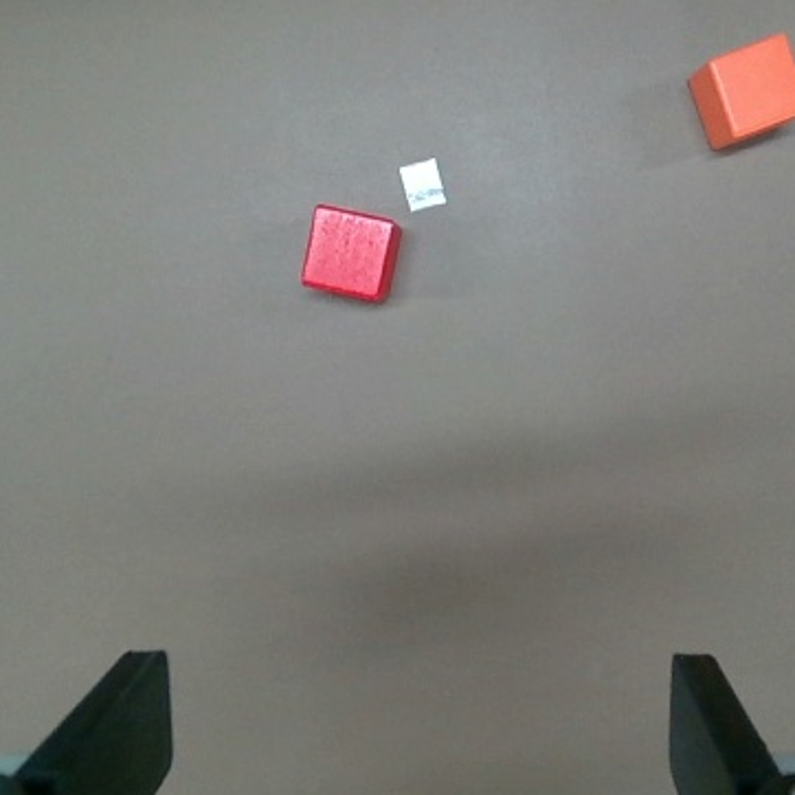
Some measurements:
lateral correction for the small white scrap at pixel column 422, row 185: left
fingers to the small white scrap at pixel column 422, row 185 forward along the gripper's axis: 0.403 meters
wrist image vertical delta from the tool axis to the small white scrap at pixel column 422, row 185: up: 0.136 meters
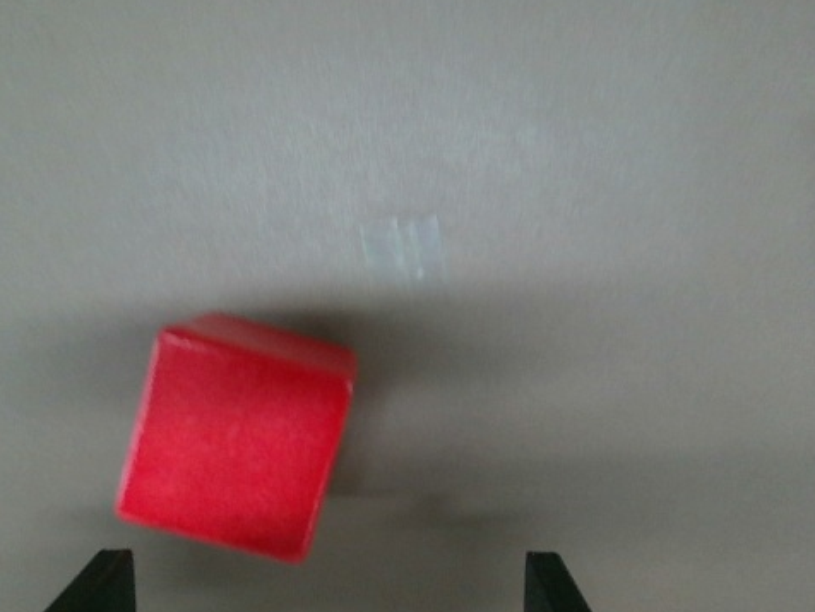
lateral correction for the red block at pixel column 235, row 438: left
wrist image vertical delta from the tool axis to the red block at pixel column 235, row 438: up: 0.033 meters
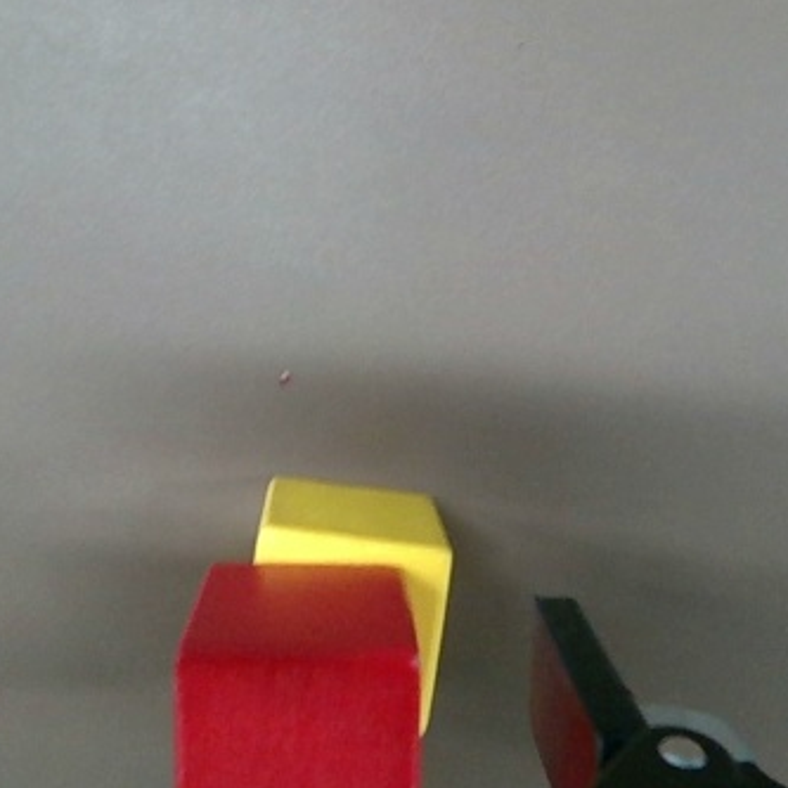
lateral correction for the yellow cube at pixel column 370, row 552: right
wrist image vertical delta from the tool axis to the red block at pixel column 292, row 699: down: 0.026 meters
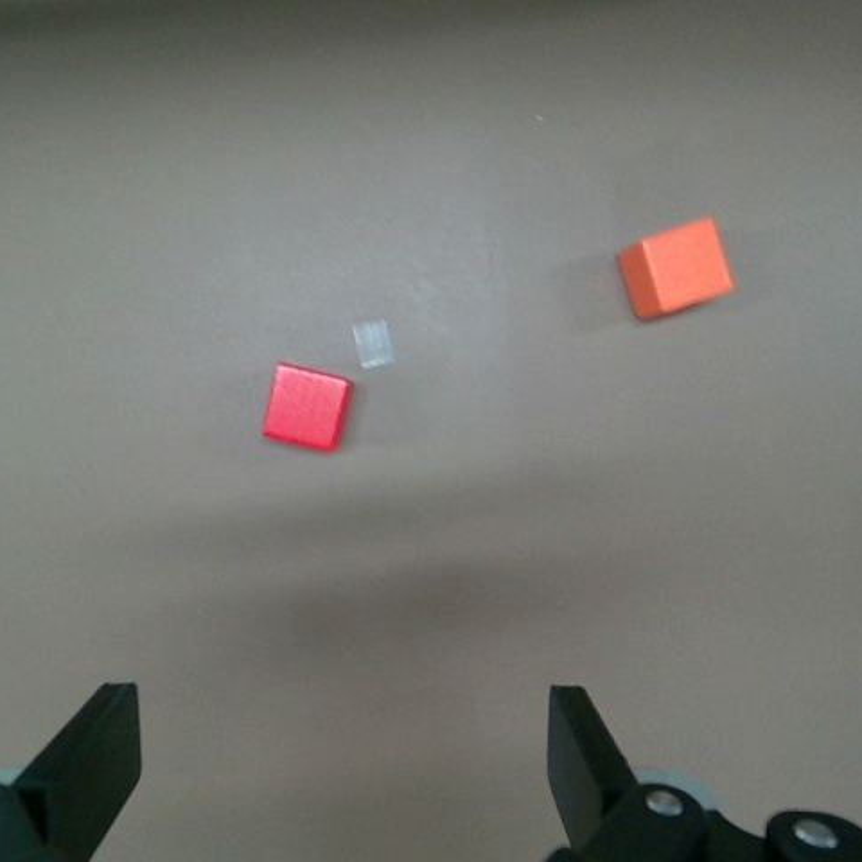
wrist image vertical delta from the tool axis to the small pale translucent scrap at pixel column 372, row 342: up: 0.102 meters
